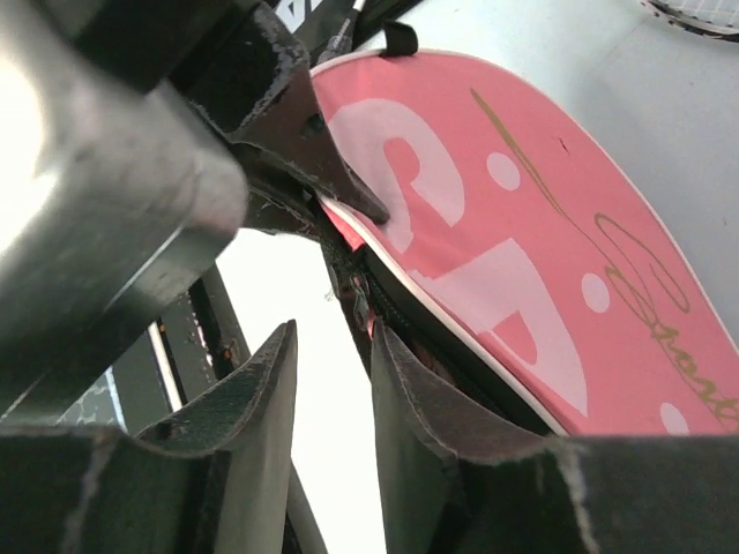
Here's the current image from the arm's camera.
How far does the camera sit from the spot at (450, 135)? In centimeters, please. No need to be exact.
22
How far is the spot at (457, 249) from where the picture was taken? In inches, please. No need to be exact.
8
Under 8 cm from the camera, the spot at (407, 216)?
Nope.
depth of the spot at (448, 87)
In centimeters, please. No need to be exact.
24
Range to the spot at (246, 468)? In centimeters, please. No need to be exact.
6
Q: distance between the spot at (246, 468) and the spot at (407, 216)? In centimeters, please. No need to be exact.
14
